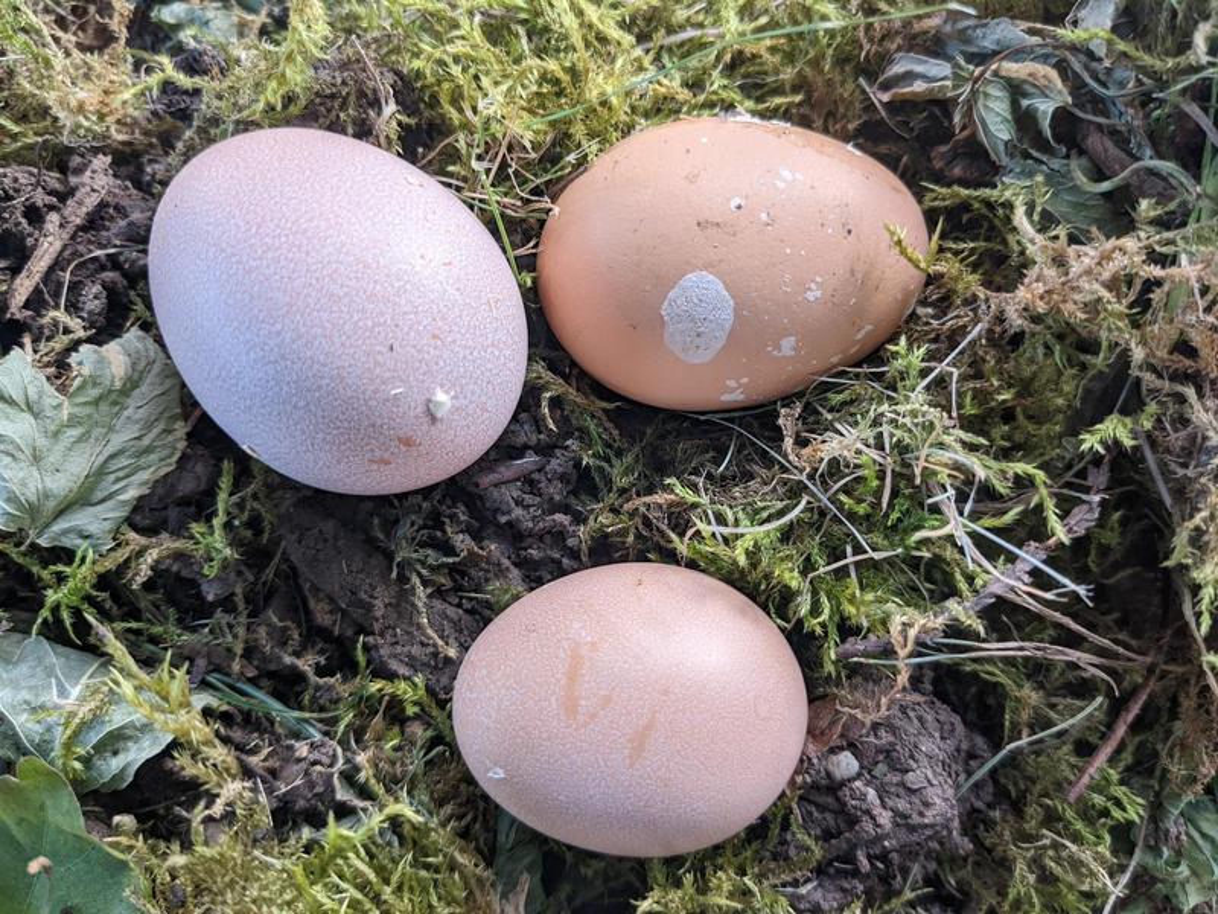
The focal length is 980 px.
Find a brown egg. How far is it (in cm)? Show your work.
Pixel: (726, 261)
Edges: (541, 285), (924, 236)
Size in pixels = √((924 - 541)² + (285 - 236)²) = 386 px
Real size ≈ 5.7 cm
Depth = focal length · real size / size in pixels = 980 · 5.7 / 386 = 14.5 cm
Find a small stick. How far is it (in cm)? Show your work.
Pixel: (1004, 579)
Edges: (839, 658), (1107, 485)
Size in pixels = √((1107 - 839)² + (658 - 485)²) = 319 px
Real size ≈ 4.8 cm
Depth = focal length · real size / size in pixels = 980 · 4.8 / 319 = 14.7 cm
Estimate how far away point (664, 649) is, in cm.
13.5
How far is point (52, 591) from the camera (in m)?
0.14
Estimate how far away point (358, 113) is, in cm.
15.4
